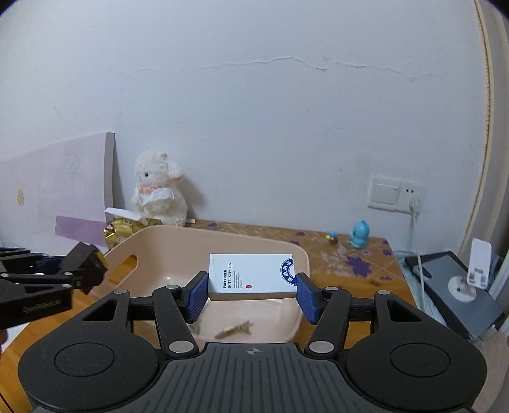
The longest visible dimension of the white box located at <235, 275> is 50 millimeters.
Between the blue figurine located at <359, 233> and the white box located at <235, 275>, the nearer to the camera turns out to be the white box.
